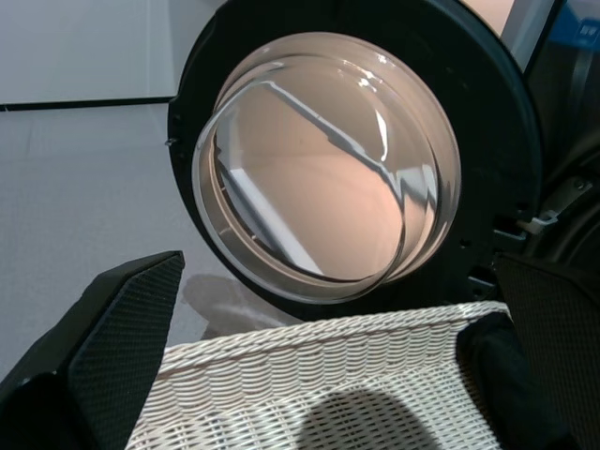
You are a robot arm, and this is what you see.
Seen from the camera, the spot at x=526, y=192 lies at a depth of 12.9 in.
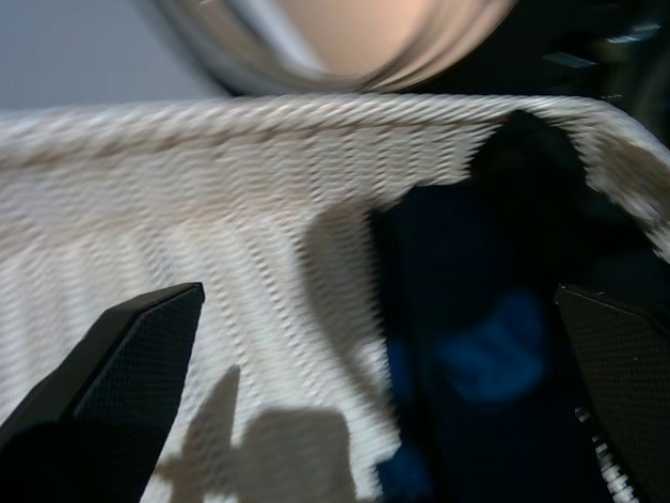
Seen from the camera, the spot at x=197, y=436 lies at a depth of 6.9 in.
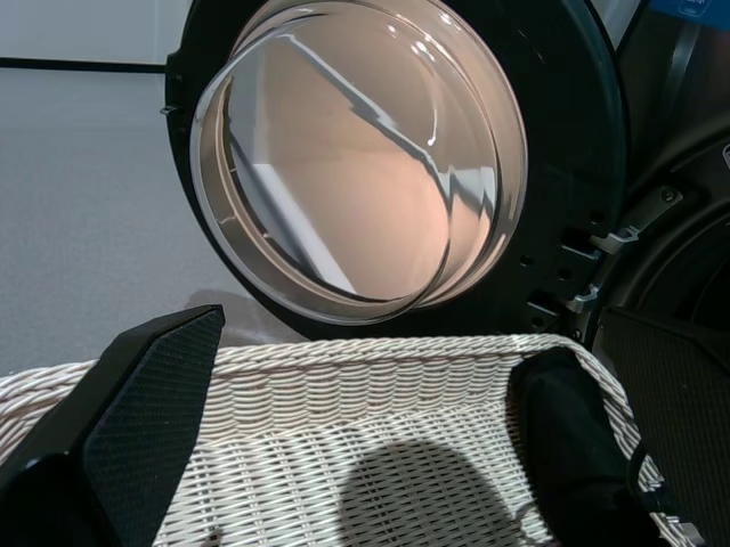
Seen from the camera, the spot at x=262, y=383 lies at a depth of 11.7 in.
